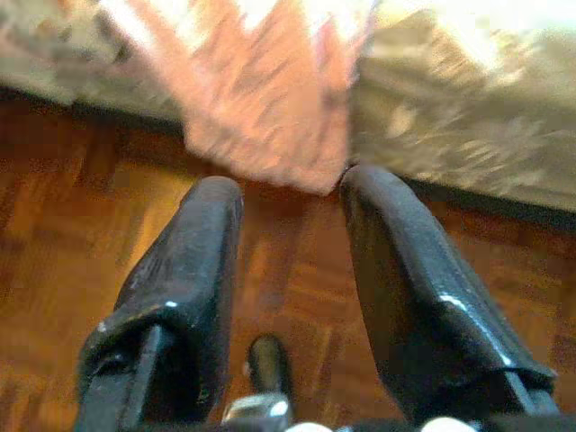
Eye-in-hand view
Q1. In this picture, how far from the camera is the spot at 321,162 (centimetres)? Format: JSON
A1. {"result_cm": 48.3}

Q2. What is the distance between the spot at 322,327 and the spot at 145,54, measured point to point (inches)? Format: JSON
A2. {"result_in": 21.7}

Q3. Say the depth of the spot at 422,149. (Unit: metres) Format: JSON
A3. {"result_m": 0.467}

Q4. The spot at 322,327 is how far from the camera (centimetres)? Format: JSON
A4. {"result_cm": 69.8}

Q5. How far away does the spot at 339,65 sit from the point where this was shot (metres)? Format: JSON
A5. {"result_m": 0.354}

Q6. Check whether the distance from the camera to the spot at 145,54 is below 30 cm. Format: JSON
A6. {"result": false}

